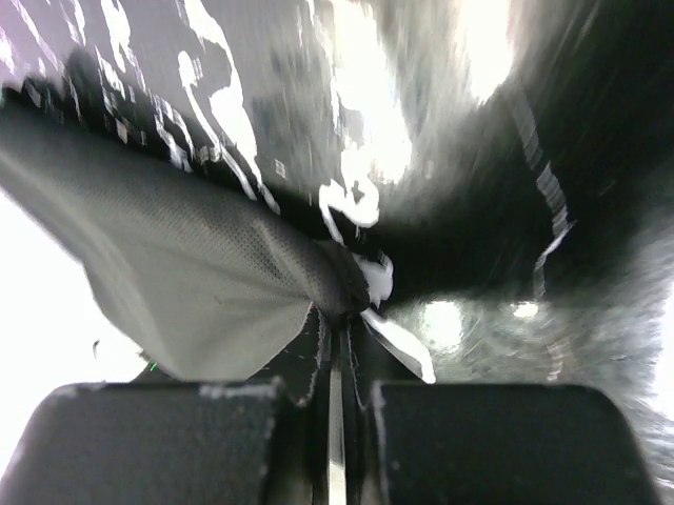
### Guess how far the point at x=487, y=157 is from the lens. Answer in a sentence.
The estimated depth of the point at x=487, y=157 from the camera is 79 millimeters.

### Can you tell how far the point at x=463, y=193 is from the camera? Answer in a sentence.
The point at x=463, y=193 is at a depth of 88 millimeters.

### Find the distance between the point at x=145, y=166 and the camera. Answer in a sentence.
In this image, the depth of the point at x=145, y=166 is roughly 161 millimeters.

